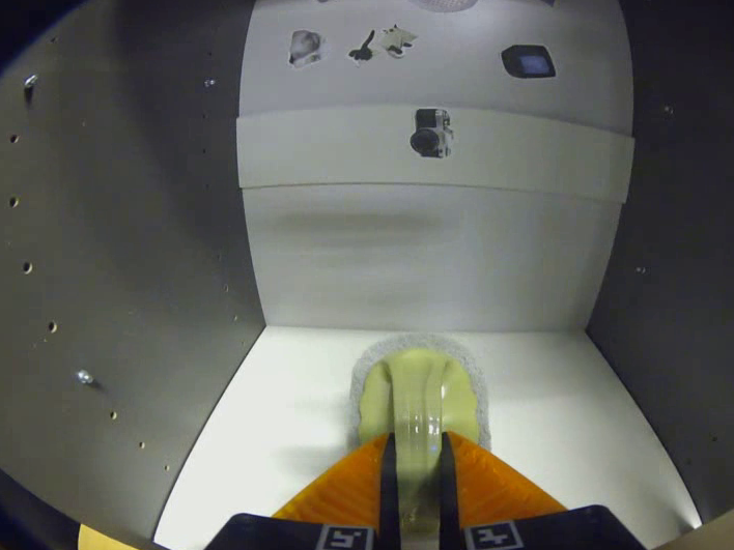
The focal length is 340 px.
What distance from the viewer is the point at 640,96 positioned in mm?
184

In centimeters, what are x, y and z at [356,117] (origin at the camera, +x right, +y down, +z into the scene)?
(-1.3, -14.5, 24.6)

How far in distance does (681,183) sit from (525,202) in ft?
0.442

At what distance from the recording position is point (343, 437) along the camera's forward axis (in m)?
0.196

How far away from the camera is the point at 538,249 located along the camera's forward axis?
0.895 feet

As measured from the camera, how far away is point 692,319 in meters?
0.145

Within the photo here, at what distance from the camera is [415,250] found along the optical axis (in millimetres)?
289

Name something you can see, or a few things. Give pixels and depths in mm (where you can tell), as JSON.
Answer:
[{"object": "pale yellow-green plastic scrubbing brush", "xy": [421, 403]}, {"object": "white cabinet floor", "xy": [576, 429], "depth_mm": 176}, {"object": "grey back panel", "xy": [431, 258], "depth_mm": 290}]

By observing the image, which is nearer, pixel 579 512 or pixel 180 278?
pixel 579 512

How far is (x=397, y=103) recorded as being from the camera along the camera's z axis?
0.238 m

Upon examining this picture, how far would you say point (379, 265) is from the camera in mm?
299

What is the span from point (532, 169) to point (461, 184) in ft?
0.204

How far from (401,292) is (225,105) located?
24.8 cm

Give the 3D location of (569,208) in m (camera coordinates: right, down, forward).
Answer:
(0.172, -0.070, 0.252)

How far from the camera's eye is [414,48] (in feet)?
0.708

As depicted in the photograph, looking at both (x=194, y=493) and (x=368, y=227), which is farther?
(x=368, y=227)

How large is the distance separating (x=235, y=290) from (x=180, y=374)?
0.103m

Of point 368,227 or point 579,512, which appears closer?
point 579,512
